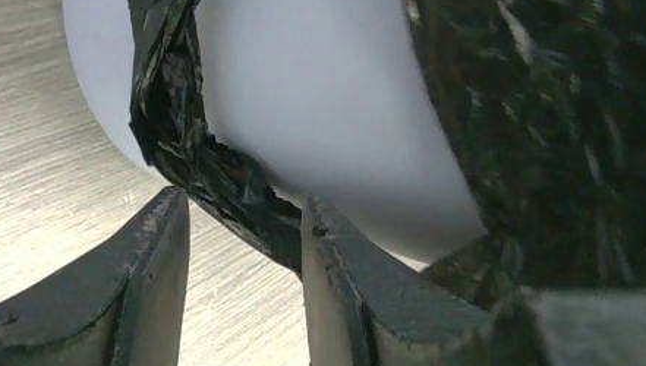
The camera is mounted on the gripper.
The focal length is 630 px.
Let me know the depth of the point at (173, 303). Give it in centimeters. The camera is 11.9 centimeters from the point at (173, 303).
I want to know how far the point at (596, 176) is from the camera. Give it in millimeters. Roughly 124 millimeters from the viewpoint.
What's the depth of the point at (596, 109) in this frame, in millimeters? The camera is 119 millimeters from the point at (596, 109).
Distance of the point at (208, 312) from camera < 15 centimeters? No
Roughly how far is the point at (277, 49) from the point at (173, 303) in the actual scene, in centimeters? It's about 7.0 centimeters.
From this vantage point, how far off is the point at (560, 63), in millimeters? 120 millimeters.
